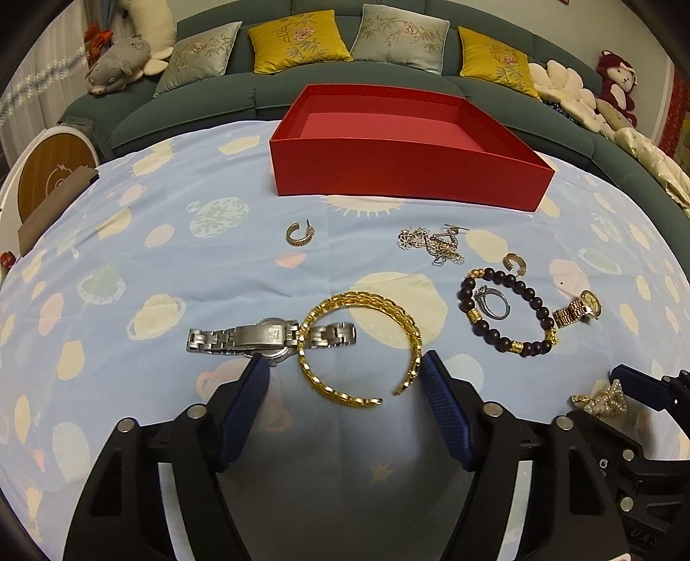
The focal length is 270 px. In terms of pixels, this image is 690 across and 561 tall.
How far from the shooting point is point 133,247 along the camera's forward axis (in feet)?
0.56

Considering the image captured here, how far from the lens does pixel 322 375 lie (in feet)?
0.39

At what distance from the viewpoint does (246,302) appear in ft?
0.47

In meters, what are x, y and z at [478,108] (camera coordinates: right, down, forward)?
(0.180, -0.248, 0.271)

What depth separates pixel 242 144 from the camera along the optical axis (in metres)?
0.27

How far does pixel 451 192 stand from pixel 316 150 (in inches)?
4.37

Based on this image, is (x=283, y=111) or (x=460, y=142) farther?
(x=283, y=111)

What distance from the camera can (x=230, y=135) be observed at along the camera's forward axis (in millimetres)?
295

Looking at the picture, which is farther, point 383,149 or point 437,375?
point 383,149

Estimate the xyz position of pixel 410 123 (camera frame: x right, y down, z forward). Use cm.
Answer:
(9.1, -23.7, 32.0)

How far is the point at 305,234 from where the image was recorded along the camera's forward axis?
174 mm

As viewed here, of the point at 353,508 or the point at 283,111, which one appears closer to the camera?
the point at 353,508

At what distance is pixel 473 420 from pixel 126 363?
17.4cm

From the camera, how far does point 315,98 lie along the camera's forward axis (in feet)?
1.04

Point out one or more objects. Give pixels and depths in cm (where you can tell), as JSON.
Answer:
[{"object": "open red box", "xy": [406, 147], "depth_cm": 16.6}, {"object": "gold bangle", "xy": [360, 345]}, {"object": "silver watch", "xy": [259, 339], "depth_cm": 12.6}, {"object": "desk", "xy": [181, 259], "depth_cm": 16.2}, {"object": "green sofa", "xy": [207, 108], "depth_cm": 66.5}]

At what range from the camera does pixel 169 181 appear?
22.9 centimetres

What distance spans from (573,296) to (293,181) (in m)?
0.23

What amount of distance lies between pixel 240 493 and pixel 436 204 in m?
0.22
